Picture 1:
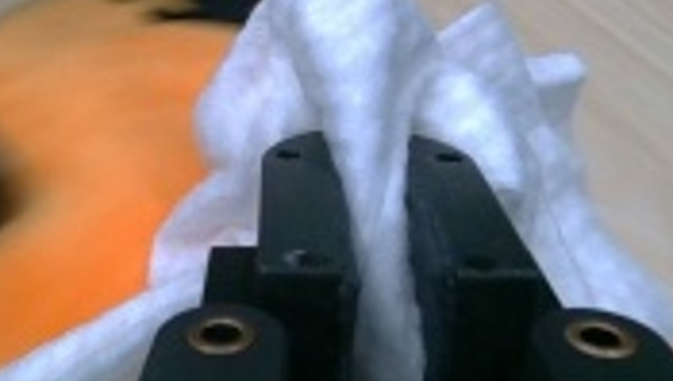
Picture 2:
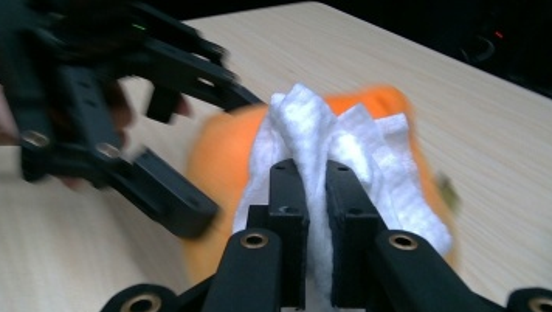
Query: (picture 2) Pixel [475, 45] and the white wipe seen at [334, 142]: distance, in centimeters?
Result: That's roughly 179.8 centimeters.
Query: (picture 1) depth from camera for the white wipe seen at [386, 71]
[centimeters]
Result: It's 10.9 centimeters away.
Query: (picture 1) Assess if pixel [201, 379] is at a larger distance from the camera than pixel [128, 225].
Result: no
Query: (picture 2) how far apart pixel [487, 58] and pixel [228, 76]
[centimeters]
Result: It's about 180.7 centimeters.
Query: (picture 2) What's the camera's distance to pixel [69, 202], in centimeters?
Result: Approximately 24.8 centimeters.
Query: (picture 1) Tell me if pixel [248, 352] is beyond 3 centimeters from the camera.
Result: yes
